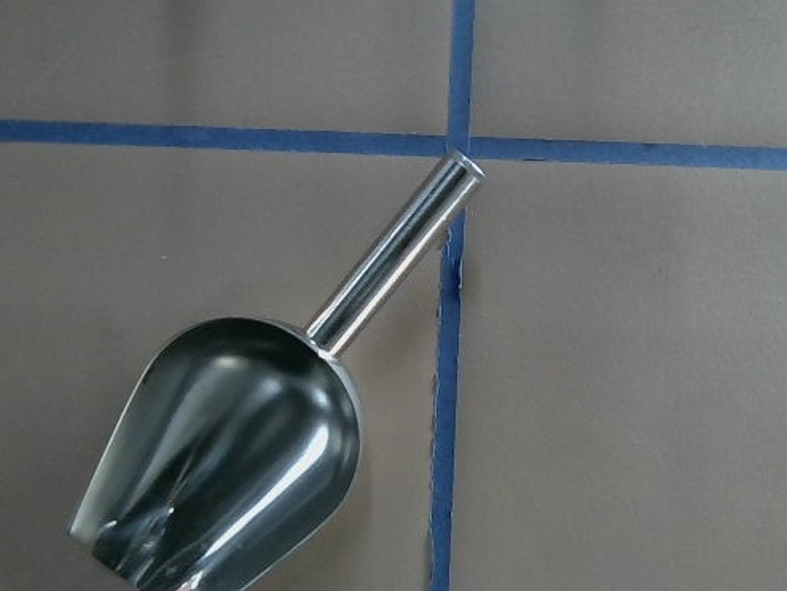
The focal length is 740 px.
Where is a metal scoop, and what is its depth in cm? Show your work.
Pixel: (230, 457)
Opposite edges: (124, 577), (472, 163)
Span in the image = √((472 − 124)² + (577 − 163)²) = 541 px
Actual span ≈ 22.9 cm
Depth = focal length × actual span ÷ span in the image = 740 × 22.9 ÷ 541 = 31.3 cm
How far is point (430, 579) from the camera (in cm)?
34.7
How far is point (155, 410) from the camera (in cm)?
30.9
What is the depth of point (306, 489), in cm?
31.6
